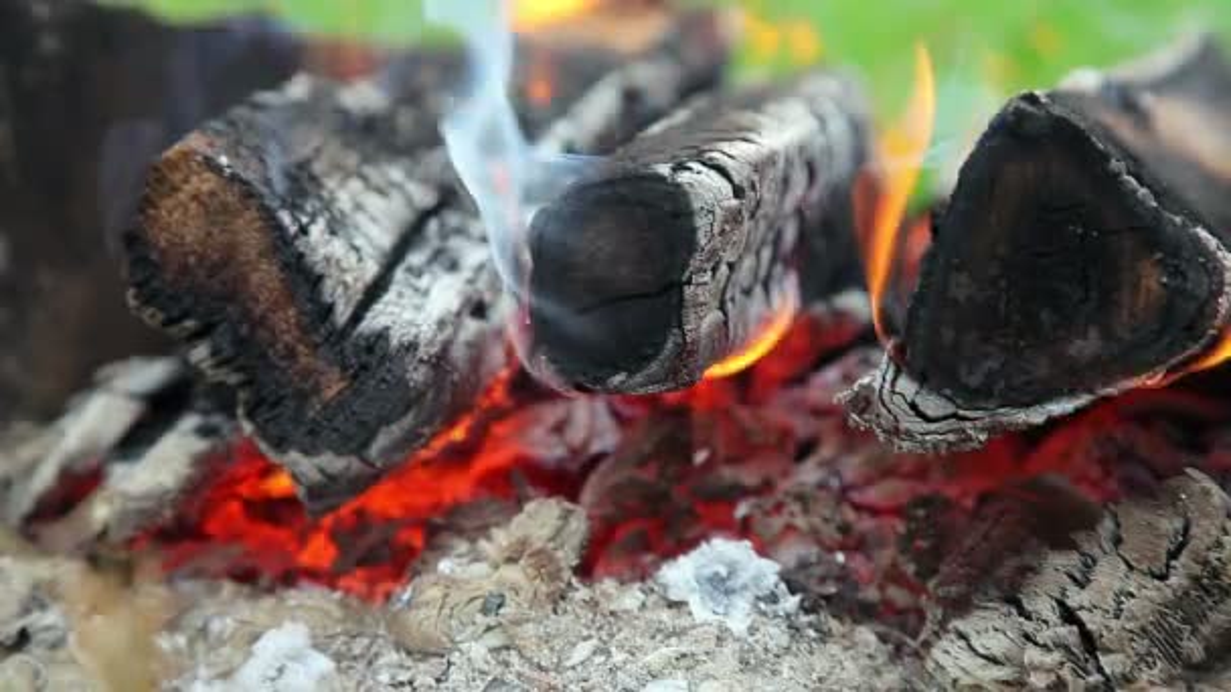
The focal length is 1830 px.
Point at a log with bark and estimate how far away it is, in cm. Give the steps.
Location: (359, 251)
Edge pixels: (201, 365), (707, 13)
Apparent size = √((707 − 201)² + (365 − 13)²) = 616 px
True size ≈ 17.0 cm
Distance from the camera = focal length × true size / apparent size = 1830 × 17.0 / 616 = 50.5 cm
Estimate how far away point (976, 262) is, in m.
0.46
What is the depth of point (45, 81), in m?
0.64
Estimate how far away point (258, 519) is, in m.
0.56
